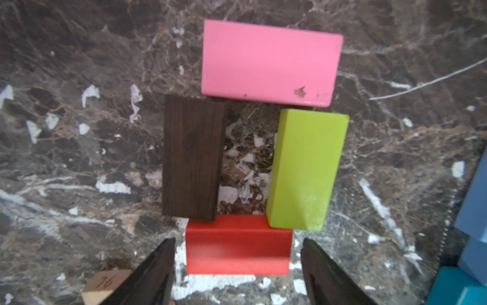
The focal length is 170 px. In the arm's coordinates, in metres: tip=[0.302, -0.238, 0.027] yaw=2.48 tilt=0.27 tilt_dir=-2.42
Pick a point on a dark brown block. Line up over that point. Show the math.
Dark brown block: pixel (195, 119)
Where the gripper would land: (238, 246)
Error right in the image ≈ -0.020 m
Error up in the image ≈ 0.067 m
Image right, in the arm's axes = (cos(yaw), sin(yaw)) = (cos(2.48), sin(2.48)) = (-0.789, 0.614)
Image up, in the arm's axes = (-sin(yaw), cos(yaw)) = (-0.614, -0.789)
Move = error right × image right + error up × image up = -0.020 × (-0.789, 0.614) + 0.067 × (-0.614, -0.789) = (-0.025, -0.065) m
Goal = tip + move = (0.302, -0.238) + (-0.025, -0.065) = (0.277, -0.303) m
Distance to move = √((-0.025)² + (-0.065)²) = 0.070 m
Lined up already (within 0.02 m)? 0.070 ≥ 0.02, so no
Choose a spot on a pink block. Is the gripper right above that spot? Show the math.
Pink block: pixel (264, 64)
Where the gripper would land: (238, 246)
Error right in the image ≈ 0.012 m
Error up in the image ≈ 0.089 m
Image right, in the arm's axes = (cos(yaw), sin(yaw)) = (cos(2.48), sin(2.48)) = (-0.789, 0.614)
Image up, in the arm's axes = (-sin(yaw), cos(yaw)) = (-0.614, -0.789)
Move = error right × image right + error up × image up = 0.012 × (-0.789, 0.614) + 0.089 × (-0.614, -0.789) = (-0.064, -0.063) m
Goal = tip + move = (0.302, -0.238) + (-0.064, -0.063) = (0.238, -0.301) m
Distance to move = √((-0.064)² + (-0.063)²) = 0.090 m
Lined up (within 0.02 m)? 0.090 ≥ 0.02, so no
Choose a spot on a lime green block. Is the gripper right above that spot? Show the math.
Lime green block: pixel (312, 132)
Where the gripper would land: (238, 246)
Error right in the image ≈ 0.035 m
Error up in the image ≈ 0.060 m
Image right, in the arm's axes = (cos(yaw), sin(yaw)) = (cos(2.48), sin(2.48)) = (-0.789, 0.614)
Image up, in the arm's axes = (-sin(yaw), cos(yaw)) = (-0.614, -0.789)
Move = error right × image right + error up × image up = 0.035 × (-0.789, 0.614) + 0.060 × (-0.614, -0.789) = (-0.064, -0.026) m
Goal = tip + move = (0.302, -0.238) + (-0.064, -0.026) = (0.238, -0.264) m
Distance to move = √((-0.064)² + (-0.026)²) = 0.069 m
Lined up (within 0.02 m)? 0.069 ≥ 0.02, so no
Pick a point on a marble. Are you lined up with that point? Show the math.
Marble: pixel (82, 220)
Where the gripper would land: (238, 246)
Error right in the image ≈ -0.101 m
Error up in the image ≈ 0.005 m
Image right, in the arm's axes = (cos(yaw), sin(yaw)) = (cos(2.48), sin(2.48)) = (-0.789, 0.614)
Image up, in the arm's axes = (-sin(yaw), cos(yaw)) = (-0.614, -0.789)
Move = error right × image right + error up × image up = -0.101 × (-0.789, 0.614) + 0.005 × (-0.614, -0.789) = (0.077, -0.066) m
Goal = tip + move = (0.302, -0.238) + (0.077, -0.066) = (0.379, -0.304) m
Distance to move = √(0.077² + (-0.066)²) = 0.101 m
Lined up (within 0.02 m)? 0.101 ≥ 0.02, so no
